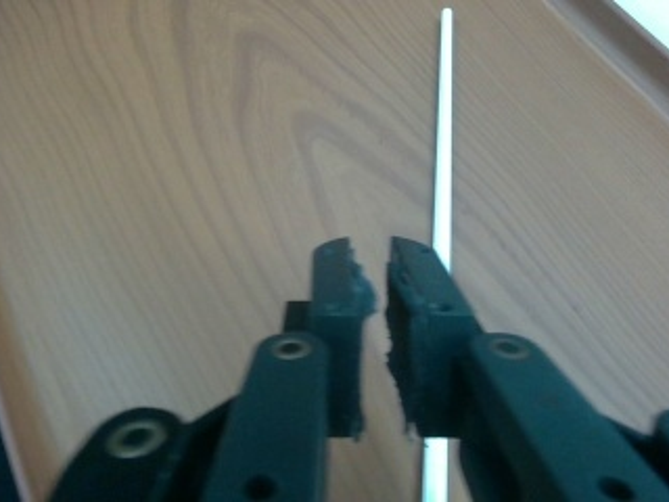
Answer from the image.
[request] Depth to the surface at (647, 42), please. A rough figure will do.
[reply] 17 cm
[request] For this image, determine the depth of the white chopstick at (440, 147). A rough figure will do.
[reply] 17 cm
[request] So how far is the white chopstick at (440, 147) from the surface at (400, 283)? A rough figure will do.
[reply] 10 cm
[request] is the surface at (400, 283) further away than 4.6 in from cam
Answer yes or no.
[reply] No
